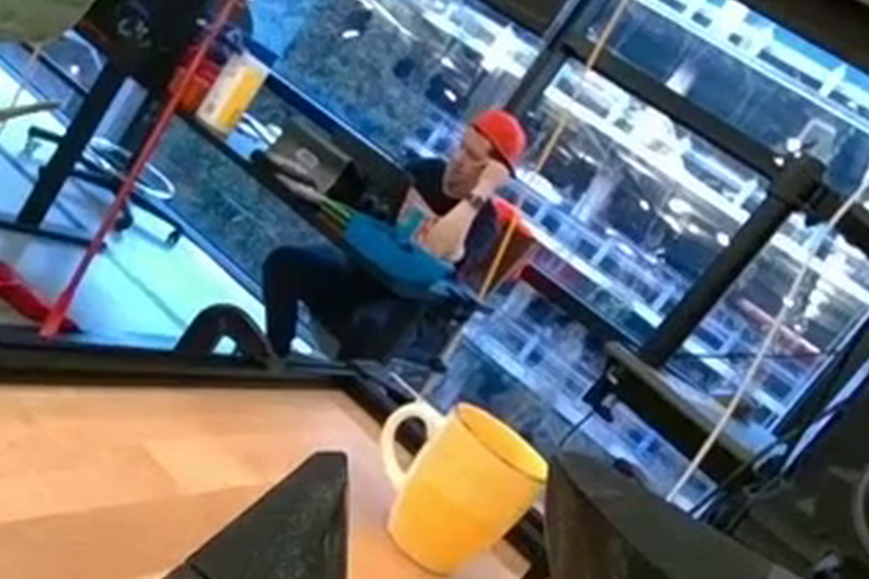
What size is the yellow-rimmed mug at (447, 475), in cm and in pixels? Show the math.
Actual size ≈ 11.4 cm
Edge pixels: (392, 536), (498, 420)
Size in pixels = √((498 - 392)² + (536 - 420)²) = 157 px
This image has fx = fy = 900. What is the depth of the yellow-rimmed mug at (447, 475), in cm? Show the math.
Distance = focal length × actual size / size in pixels = 900 × 11.4 / 157 = 65.4 cm
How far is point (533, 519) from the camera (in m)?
0.77
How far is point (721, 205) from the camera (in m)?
3.10
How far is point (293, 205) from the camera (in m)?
2.12
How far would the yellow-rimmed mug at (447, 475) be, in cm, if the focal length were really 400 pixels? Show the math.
Distance = focal length × actual size / size in pixels = 400 × 11.4 / 157 = 29.0 cm
